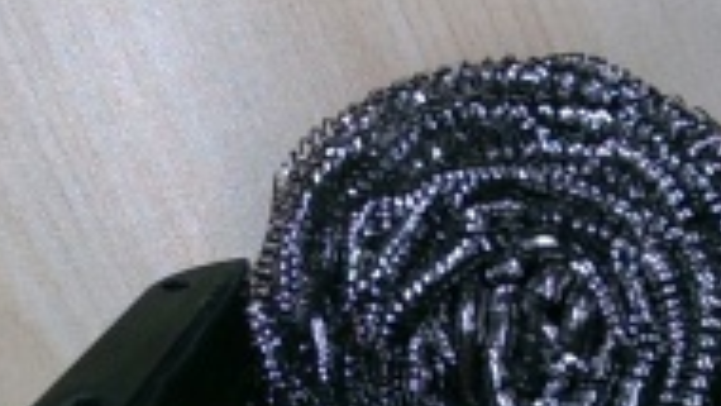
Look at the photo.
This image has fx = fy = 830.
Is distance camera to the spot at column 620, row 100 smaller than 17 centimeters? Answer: yes
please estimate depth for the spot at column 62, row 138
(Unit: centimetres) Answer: That's 12.4 centimeters.
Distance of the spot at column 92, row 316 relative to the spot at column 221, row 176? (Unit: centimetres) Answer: Around 2.8 centimeters.
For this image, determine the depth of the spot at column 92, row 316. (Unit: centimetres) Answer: Approximately 12.1 centimeters.
